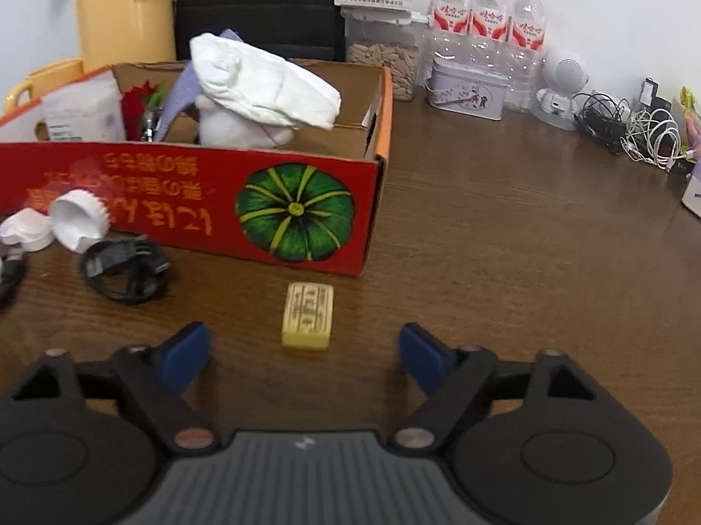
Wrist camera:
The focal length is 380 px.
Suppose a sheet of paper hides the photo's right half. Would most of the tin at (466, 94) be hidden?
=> yes
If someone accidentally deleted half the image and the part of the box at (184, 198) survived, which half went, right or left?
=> right
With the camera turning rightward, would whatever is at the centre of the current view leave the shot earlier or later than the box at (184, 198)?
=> later
